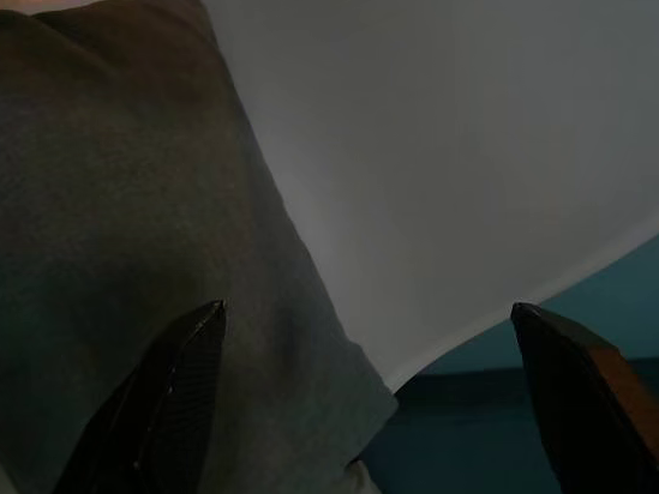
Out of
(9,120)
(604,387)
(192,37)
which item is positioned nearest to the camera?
(604,387)

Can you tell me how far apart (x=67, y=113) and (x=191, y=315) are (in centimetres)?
17.1

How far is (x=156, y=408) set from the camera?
0.07 meters

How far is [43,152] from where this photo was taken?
0.21m

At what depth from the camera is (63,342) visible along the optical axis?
20.0cm

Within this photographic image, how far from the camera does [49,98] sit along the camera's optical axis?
0.727 feet

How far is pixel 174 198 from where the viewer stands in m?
0.24

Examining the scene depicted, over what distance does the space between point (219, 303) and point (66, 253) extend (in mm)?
129

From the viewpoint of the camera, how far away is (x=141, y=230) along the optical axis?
0.737 feet

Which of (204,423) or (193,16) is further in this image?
(193,16)

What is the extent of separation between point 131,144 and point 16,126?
48 millimetres

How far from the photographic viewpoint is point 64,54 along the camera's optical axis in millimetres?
242

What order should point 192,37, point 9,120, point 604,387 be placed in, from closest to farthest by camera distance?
point 604,387, point 9,120, point 192,37

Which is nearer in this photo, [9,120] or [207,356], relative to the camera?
[207,356]

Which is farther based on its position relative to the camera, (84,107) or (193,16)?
(193,16)

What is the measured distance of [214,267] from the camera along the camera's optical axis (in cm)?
24.3

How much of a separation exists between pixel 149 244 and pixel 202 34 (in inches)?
7.18

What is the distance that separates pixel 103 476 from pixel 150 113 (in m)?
0.22

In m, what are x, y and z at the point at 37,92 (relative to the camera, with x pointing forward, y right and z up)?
(0.220, -0.132, 0.070)

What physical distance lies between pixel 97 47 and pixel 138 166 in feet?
0.25

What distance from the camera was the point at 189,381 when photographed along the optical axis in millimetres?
86

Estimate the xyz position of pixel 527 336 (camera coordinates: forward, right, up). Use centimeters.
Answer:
(10.2, 4.2, -1.9)

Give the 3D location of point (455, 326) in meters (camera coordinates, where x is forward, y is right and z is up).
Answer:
(0.421, 0.110, -0.070)
